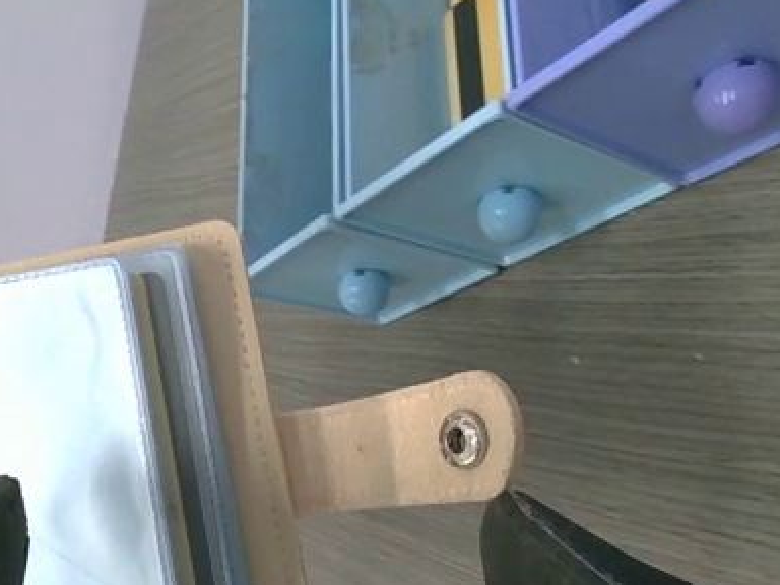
Question: How wide does the hand have to open to take the tan strap (m)? Just the number.
Answer: 0.021

Question: Tell me how far into the scene the tan strap sits, measured from the camera. Give it in m. Just the number.
Answer: 0.164

